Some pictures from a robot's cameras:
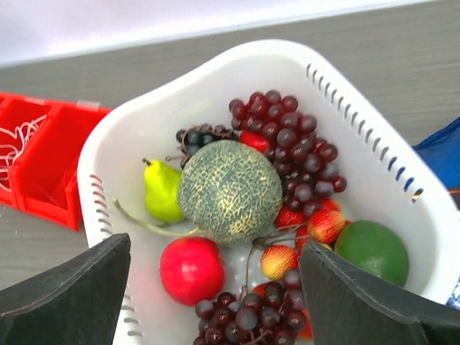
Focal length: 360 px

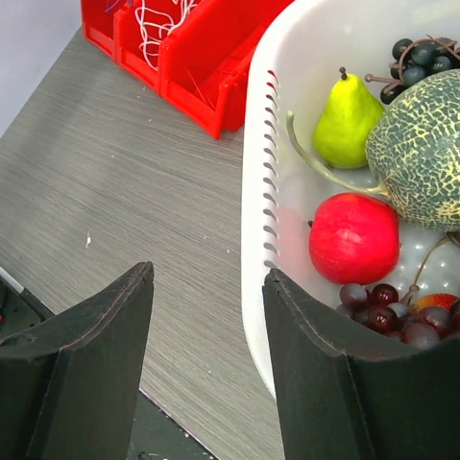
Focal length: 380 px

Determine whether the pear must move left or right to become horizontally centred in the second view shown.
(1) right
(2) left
(2)
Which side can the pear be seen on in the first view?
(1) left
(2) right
(1)
